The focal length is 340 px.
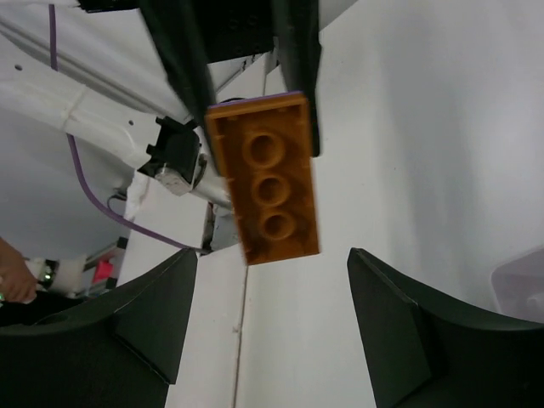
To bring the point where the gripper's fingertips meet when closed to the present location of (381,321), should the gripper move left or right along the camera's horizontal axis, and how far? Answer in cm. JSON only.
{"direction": "right", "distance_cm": 3.5}

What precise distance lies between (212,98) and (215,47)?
0.198 ft

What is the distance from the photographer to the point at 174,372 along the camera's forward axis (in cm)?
11.9

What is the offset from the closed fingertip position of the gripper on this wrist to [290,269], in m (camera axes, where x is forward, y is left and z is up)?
(0.257, -0.017, -0.052)

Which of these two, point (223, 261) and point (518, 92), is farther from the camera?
point (223, 261)

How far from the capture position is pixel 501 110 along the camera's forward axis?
287 mm

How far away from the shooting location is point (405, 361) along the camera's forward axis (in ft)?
0.286

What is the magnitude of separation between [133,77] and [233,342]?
0.666m

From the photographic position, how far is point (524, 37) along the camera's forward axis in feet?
0.971

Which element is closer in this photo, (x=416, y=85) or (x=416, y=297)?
(x=416, y=297)

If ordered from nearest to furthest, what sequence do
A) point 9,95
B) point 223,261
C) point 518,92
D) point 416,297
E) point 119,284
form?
1. point 416,297
2. point 518,92
3. point 9,95
4. point 223,261
5. point 119,284

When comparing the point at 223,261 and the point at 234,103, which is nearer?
the point at 234,103

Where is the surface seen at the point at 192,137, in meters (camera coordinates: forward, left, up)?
(0.473, 0.121, 0.100)

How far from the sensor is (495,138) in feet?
0.926

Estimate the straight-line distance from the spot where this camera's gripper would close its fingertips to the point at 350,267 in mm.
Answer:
35

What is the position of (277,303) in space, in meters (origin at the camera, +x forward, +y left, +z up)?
(0.401, 0.001, -0.115)

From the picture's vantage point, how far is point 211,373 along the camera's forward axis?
44.0cm

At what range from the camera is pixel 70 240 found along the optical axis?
5.173ft

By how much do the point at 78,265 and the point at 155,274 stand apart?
3.646 ft

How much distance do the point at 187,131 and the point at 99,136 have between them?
11.3cm

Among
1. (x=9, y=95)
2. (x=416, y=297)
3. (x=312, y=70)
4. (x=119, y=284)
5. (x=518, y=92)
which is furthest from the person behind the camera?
(x=119, y=284)

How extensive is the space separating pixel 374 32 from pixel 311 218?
0.420 m

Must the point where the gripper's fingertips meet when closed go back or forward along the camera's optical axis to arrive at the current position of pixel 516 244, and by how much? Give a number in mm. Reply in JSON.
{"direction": "forward", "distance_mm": 95}

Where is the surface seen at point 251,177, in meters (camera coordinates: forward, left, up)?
(0.119, 0.010, 0.011)

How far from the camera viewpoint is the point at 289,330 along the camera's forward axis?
14.70 inches

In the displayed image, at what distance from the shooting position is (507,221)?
0.254 m
